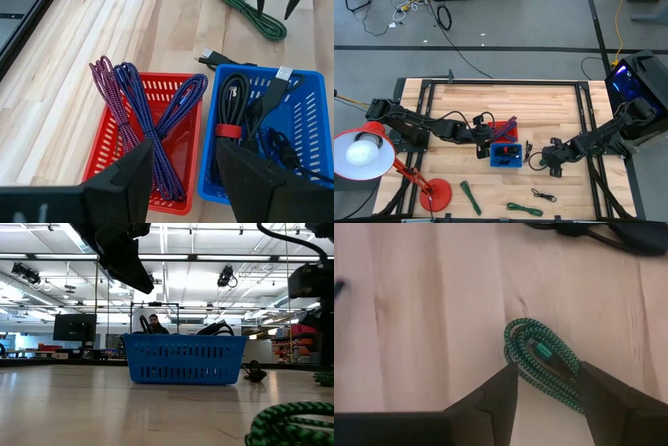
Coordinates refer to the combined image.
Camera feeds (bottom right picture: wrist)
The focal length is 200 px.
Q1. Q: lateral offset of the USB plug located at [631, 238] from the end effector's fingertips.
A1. Right 0.051 metres.

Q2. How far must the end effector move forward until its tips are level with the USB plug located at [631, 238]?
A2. 0.039 metres.

